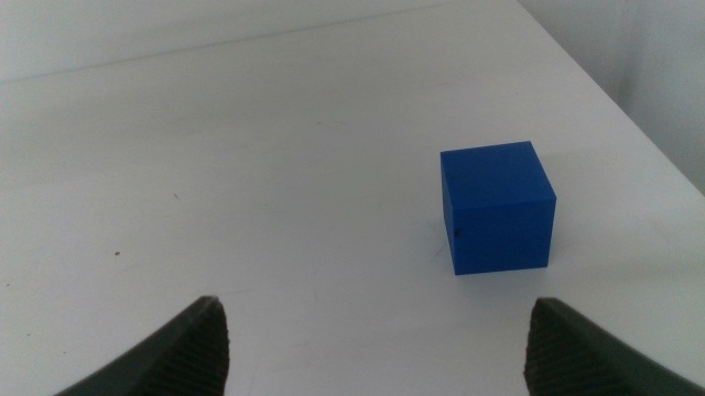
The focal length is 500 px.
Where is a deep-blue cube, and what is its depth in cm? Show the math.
Pixel: (498, 190)
Edge pixels: (494, 145), (505, 269)
Span in pixels = sqrt((505 - 494)^2 + (269 - 145)^2) = 124 px
True span ≈ 6.8 cm
Depth = focal length * true span / span in pixels = 500 * 6.8 / 124 = 27.4 cm
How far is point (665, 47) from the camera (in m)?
0.543
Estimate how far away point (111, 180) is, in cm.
40.9
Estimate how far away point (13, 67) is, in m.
0.616
